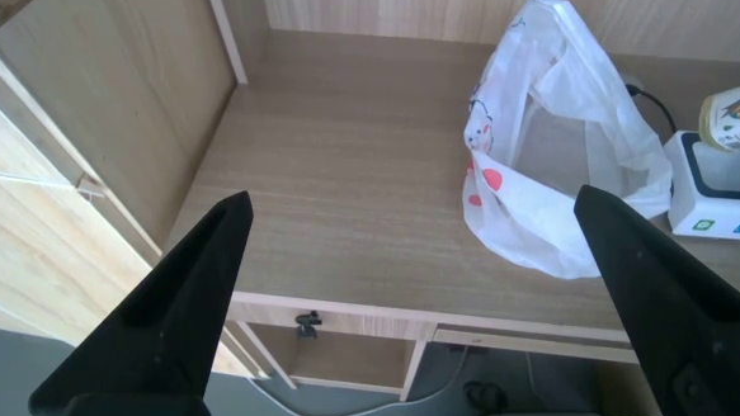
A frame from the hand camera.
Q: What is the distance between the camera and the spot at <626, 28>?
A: ~627 mm
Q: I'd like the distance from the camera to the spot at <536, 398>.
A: ~1014 mm
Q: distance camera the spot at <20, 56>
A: ~299 mm
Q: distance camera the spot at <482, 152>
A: ~447 mm
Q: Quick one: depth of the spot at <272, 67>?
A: ~639 mm
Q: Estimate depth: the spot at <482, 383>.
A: ~1035 mm
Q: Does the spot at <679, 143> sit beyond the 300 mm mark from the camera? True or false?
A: true
